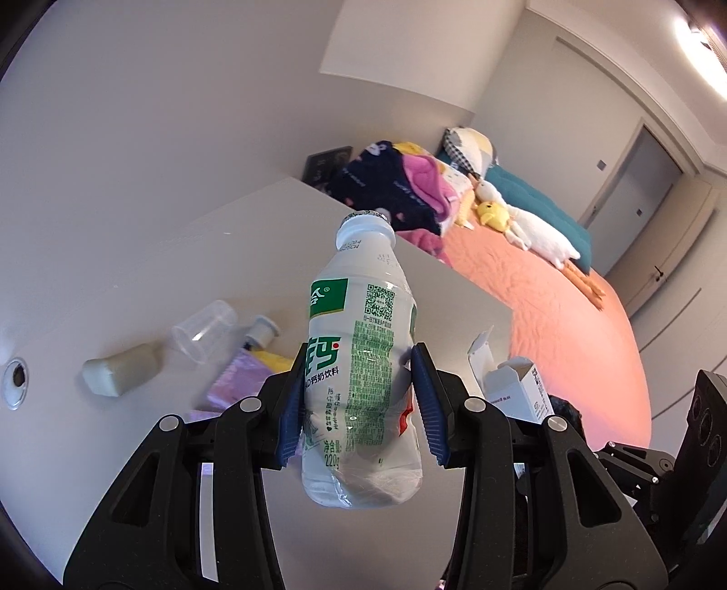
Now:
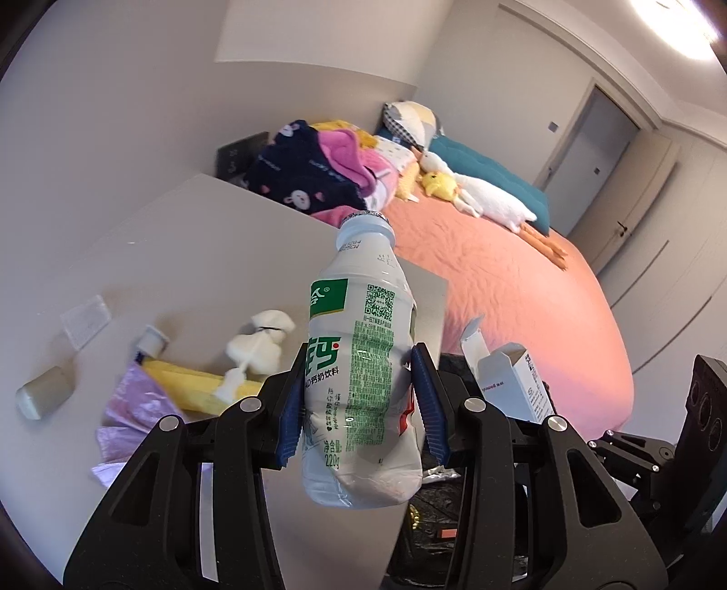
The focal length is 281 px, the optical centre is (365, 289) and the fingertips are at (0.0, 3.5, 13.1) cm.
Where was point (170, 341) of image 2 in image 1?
[281, 332]
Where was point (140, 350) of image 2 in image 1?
[250, 339]
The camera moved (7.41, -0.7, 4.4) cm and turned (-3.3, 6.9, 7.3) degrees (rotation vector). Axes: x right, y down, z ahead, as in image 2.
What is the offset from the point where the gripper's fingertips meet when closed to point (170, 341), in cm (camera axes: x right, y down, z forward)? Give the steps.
In image 1: (281, 332)
Lens distortion: too large to triangulate
Estimated depth ≈ 22.6 cm
Right of the camera ≈ -19.4 cm
Down from the camera ≈ 5.2 cm
From the fingertips = (right, down, depth) - fingertips = (-19.4, 5.2, 22.6) - (0.0, 3.5, 13.1) = (-19.4, 1.7, 9.5) cm
Is that point where the fingertips would close? no
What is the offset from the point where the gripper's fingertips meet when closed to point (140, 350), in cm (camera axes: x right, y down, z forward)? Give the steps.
In image 1: (250, 339)
Lens distortion: too large to triangulate
Estimated depth ≈ 19.0 cm
Right of the camera ≈ -20.5 cm
Down from the camera ≈ 5.6 cm
From the fingertips = (right, down, depth) - fingertips = (-20.5, 5.6, 19.0) - (0.0, 3.5, 13.1) = (-20.5, 2.1, 5.9) cm
Is that point where the fingertips would close? no
